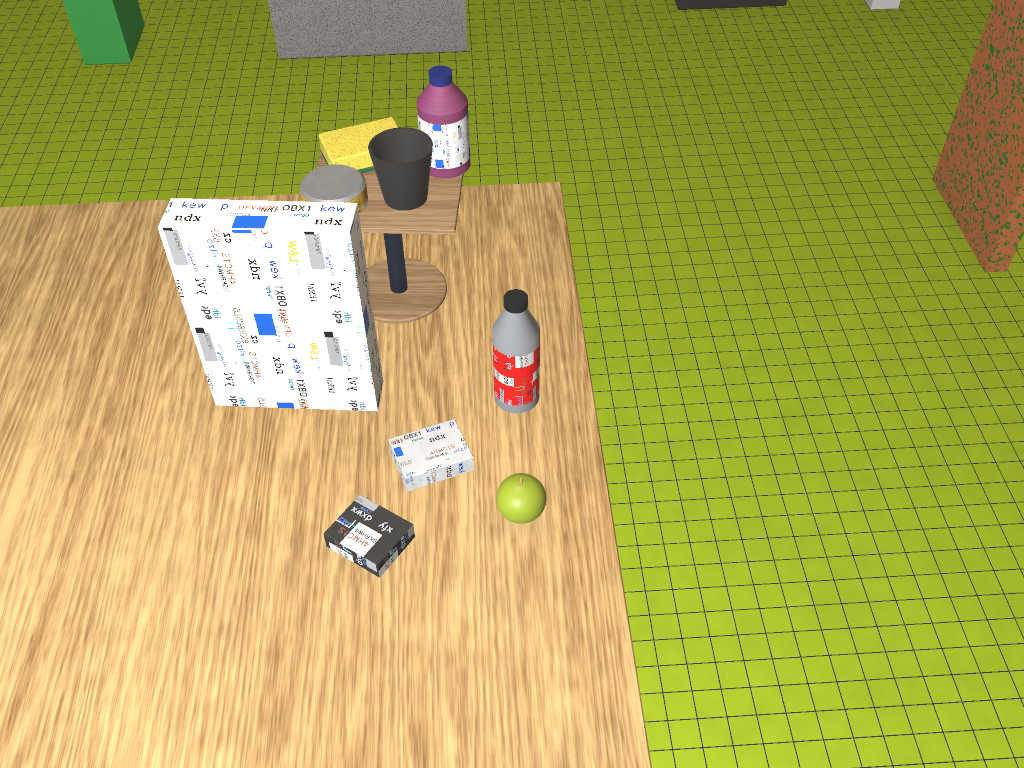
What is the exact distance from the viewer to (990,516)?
6.616 feet

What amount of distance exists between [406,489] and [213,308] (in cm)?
32.1

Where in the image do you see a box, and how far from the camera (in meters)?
(431,455), 1.297 meters

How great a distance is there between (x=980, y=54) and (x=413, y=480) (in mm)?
1924

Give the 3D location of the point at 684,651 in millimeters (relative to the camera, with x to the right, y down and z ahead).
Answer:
(302, 468, 1827)

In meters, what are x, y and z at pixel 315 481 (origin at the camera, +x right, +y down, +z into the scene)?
(-0.246, 0.122, 1.305)

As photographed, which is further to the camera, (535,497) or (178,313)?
(178,313)

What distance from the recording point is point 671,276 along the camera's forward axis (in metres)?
2.50

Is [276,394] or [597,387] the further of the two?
[597,387]

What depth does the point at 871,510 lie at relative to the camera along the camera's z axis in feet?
6.66

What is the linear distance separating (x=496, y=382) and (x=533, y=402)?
5.9 cm

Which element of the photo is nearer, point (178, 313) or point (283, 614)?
point (283, 614)

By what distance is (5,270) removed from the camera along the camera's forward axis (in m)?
1.59

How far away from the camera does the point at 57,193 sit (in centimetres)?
275.3

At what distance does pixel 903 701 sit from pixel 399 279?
1100 mm

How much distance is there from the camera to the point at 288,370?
1.33 meters

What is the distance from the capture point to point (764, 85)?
3.08m

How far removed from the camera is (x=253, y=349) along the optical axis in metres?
1.31
